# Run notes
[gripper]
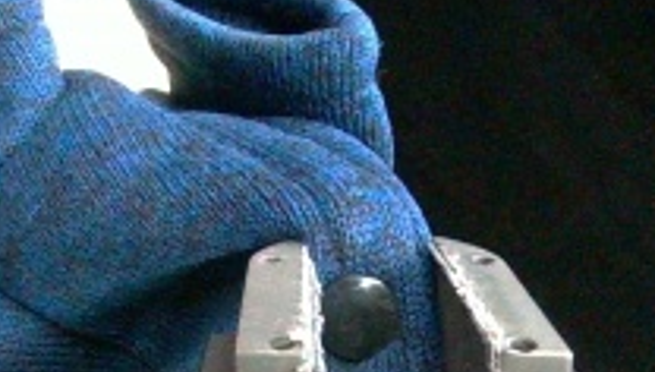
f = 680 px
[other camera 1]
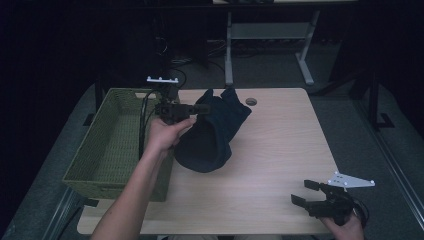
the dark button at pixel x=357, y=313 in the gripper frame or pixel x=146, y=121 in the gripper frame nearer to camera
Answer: the dark button at pixel x=357, y=313 in the gripper frame
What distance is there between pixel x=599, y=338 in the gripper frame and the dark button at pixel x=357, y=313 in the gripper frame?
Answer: about 139.0 cm
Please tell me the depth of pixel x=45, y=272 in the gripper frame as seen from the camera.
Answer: about 11.6 cm
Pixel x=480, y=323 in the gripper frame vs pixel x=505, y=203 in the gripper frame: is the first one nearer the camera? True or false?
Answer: true
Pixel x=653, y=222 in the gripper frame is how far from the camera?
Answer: about 127.8 cm
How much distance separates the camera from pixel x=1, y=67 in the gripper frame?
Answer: about 13.3 cm
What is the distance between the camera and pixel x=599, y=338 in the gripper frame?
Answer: about 135.4 cm
